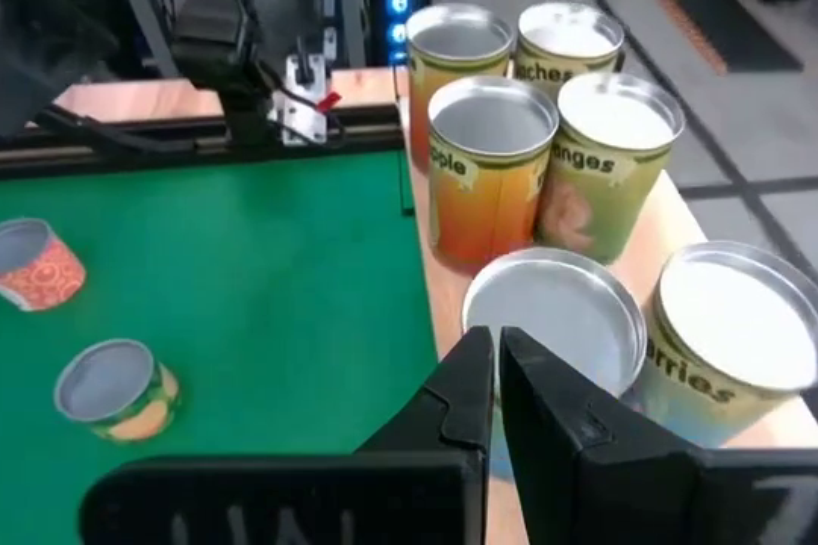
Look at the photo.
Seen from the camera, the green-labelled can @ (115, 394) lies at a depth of 35 centimeters.
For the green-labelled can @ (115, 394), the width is 8 centimeters.
